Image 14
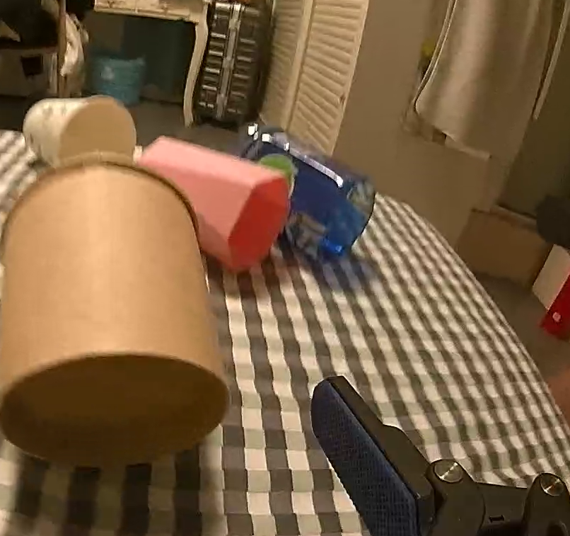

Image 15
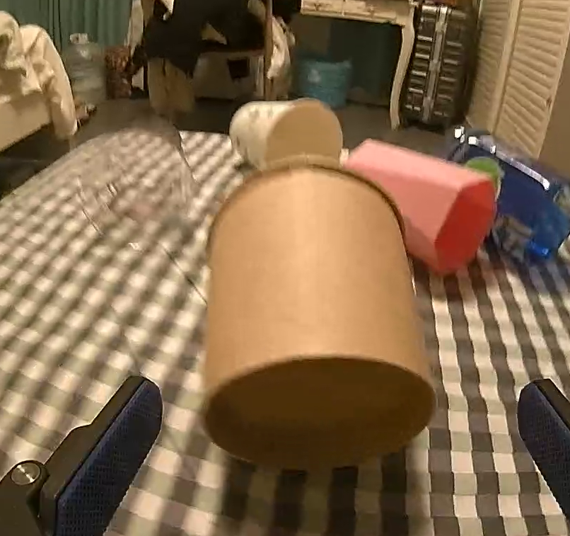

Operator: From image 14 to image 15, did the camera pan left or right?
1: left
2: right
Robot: 1
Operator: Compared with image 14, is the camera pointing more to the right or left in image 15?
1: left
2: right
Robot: 1
